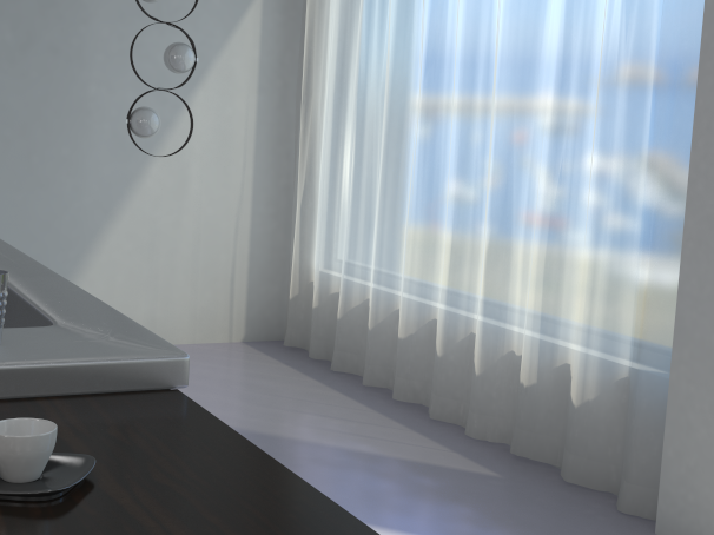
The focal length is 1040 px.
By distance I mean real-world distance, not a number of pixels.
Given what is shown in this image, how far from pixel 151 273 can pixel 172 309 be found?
25cm

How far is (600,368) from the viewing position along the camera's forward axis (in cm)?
395

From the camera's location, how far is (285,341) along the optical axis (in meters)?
6.27

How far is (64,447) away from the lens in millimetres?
1373

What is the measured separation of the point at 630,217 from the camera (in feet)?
12.6

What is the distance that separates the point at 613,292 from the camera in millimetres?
3903

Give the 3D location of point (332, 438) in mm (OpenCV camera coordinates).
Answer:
(-104, 734, 4498)

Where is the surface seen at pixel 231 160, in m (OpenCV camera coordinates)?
(-0.75, -0.64, 6.25)

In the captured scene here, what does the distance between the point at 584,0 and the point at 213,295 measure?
3119 millimetres

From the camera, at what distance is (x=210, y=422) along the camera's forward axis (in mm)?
1533

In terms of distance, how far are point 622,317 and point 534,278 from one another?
1.50ft

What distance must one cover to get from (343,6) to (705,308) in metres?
3.04

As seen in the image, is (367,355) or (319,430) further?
(367,355)

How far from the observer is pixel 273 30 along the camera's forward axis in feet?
20.6

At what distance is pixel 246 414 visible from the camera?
4.80 metres

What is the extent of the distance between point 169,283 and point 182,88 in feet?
3.74

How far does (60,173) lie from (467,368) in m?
2.56

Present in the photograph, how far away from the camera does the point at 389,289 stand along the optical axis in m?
5.33

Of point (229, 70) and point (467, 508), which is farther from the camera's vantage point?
point (229, 70)

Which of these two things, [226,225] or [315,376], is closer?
[315,376]

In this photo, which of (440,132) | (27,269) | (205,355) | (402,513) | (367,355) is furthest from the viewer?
(205,355)

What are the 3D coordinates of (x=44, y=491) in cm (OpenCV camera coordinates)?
(-34, 25, 116)

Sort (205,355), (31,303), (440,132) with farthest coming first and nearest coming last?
(205,355) > (440,132) > (31,303)
